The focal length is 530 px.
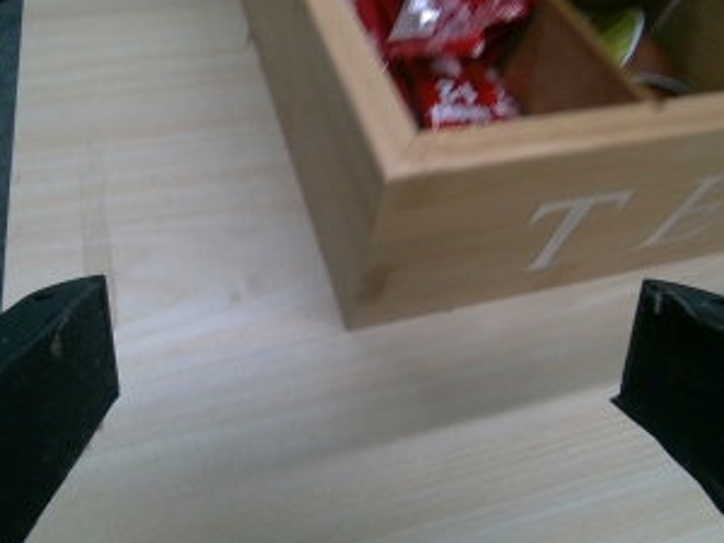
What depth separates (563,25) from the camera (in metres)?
0.168

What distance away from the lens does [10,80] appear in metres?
1.039

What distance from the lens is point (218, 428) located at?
0.497 ft

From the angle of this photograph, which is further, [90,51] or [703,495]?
[90,51]

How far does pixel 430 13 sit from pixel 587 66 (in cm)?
5.1

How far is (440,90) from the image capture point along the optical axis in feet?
0.511

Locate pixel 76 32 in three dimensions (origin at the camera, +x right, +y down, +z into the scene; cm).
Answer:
(-14.1, -11.8, 24.5)

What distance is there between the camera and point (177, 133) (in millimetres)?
215

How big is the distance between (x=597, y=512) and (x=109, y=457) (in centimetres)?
13.9

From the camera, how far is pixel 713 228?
0.633ft

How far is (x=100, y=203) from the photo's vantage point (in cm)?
19.0

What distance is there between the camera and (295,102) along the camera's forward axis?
0.188 meters

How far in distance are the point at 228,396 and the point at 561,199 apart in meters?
0.111

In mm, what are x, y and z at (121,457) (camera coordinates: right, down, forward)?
(-68, 53, 143)

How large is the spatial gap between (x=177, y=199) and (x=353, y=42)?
94 millimetres

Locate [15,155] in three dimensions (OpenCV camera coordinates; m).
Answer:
(-0.138, -0.046, 0.196)

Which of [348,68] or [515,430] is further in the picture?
[515,430]

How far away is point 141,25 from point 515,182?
21.9 centimetres

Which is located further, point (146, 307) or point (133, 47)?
point (133, 47)

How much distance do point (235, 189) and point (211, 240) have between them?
1.02 inches

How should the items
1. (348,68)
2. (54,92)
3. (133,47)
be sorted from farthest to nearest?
(133,47), (54,92), (348,68)

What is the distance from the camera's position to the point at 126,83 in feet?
0.752

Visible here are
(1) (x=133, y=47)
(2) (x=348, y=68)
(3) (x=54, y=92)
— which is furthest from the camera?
(1) (x=133, y=47)
